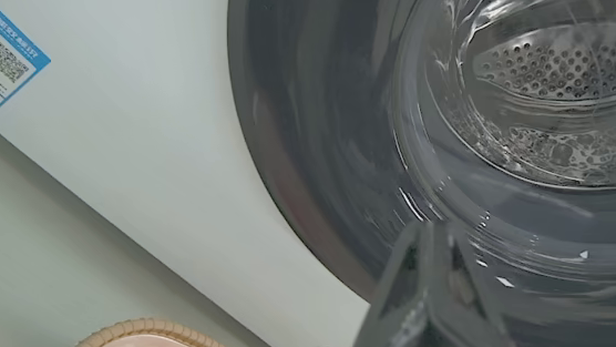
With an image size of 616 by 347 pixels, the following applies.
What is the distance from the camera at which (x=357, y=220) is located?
43.4 centimetres

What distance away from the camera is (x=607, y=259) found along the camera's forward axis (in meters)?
0.412

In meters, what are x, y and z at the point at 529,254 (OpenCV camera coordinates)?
(0.185, 0.068, 0.431)

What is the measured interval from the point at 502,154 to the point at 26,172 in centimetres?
42.1

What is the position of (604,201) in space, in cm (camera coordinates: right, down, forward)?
(24.5, 2.1, 41.7)

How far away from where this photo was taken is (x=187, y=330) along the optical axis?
43.6 centimetres

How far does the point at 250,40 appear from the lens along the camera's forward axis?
374 millimetres

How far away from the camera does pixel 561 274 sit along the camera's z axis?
1.388 ft

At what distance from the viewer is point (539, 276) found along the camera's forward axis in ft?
1.402

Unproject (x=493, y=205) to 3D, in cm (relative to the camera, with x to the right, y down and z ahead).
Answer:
(15.3, 2.6, 43.4)

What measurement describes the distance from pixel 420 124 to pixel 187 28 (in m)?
0.178

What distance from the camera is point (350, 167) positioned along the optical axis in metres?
0.413

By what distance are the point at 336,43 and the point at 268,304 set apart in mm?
333

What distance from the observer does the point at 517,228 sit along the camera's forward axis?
0.434m

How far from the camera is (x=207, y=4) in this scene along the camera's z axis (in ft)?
1.300

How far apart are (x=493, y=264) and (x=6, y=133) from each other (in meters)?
0.434
